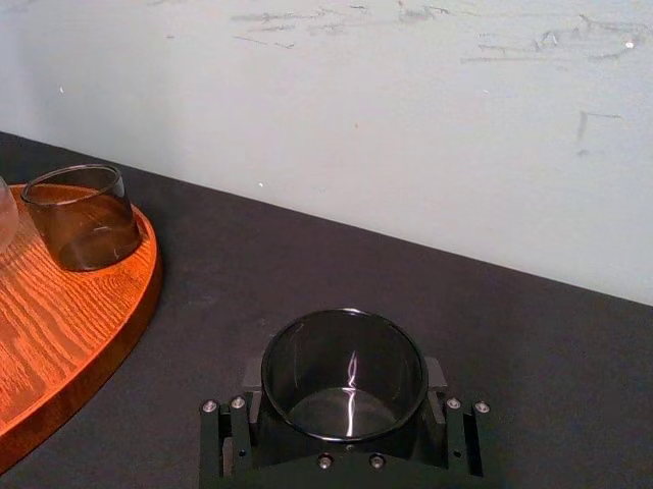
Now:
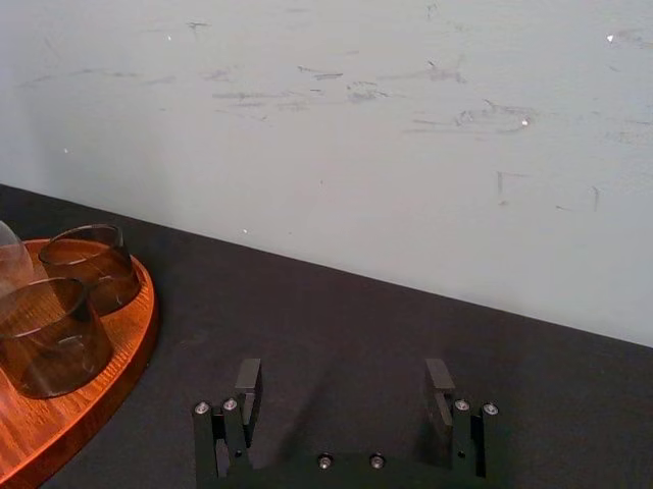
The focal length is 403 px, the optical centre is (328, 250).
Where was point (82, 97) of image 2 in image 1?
[79, 22]
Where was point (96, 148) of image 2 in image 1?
[96, 85]
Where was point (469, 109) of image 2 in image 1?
[556, 28]
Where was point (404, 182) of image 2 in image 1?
[458, 126]
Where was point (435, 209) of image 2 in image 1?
[493, 159]
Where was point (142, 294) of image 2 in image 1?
[143, 248]
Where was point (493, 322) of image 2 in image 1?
[554, 296]
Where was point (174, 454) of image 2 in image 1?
[177, 436]
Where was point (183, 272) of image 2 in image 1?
[190, 226]
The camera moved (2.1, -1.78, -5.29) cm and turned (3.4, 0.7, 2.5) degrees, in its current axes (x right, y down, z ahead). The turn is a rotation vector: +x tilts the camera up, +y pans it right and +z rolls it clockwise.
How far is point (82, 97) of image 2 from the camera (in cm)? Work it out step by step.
Same point in image 1: (79, 22)
Lens distortion: small
Without the rotation = (79, 22) rotated by (-3.4, -0.7, -2.5) degrees = (71, 62)
Disparity in y = 62 - 97 = -35 px
Pixels from centre = 62 - 250 = -188 px
Depth = (focal length * move down - pixels from centre * move ahead) / disparity = (403 * (-1.78) - (-188) * (-5.29)) / (-35) = (-717.34 - 994.52) / (-35) = -1711.86 / (-35) = 48.9 cm
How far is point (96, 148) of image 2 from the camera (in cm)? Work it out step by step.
Same point in image 1: (96, 85)
Lens distortion: small
Without the rotation = (96, 85) rotated by (-3.4, -0.7, -2.5) degrees = (88, 121)
Disparity in y = 121 - 148 = -27 px
Pixels from centre = 121 - 250 = -129 px
Depth = (focal length * move down - pixels from centre * move ahead) / disparity = (403 * (-1.78) - (-129) * (-5.29)) / (-27) = (-717.34 - 682.41) / (-27) = -1399.75 / (-27) = 51.8 cm
